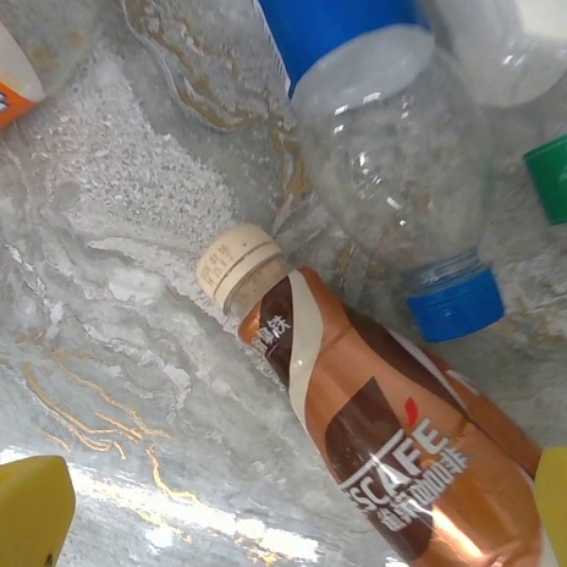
Q: Would a robot be mistaken if it reported that the brown-labelled bottle @ column 423, row 452 appears right of the beige cap @ column 246, row 247 in the camera image?
A: no
Q: If the arm must stay on the far side of the brown-labelled bottle @ column 423, row 452 from the beige cap @ column 246, row 247, which side of the brown-labelled bottle @ column 423, row 452 should it be on, right or left?
A: right
